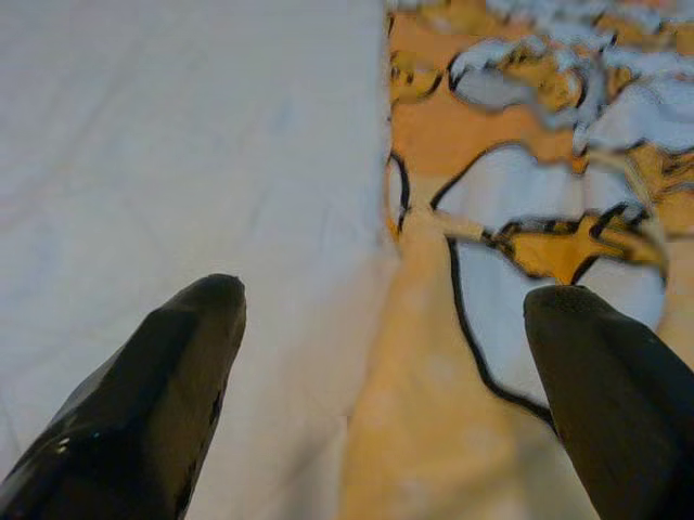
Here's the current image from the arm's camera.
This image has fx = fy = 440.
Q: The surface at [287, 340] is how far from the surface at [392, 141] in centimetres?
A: 19.6 centimetres.
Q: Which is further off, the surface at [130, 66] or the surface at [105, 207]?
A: The surface at [130, 66].
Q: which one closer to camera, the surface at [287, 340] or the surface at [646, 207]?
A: The surface at [287, 340].
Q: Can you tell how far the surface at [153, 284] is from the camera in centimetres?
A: 24.3 centimetres.
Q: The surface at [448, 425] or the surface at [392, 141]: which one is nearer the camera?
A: The surface at [448, 425].
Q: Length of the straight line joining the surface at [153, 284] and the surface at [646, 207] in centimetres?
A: 29.2 centimetres.
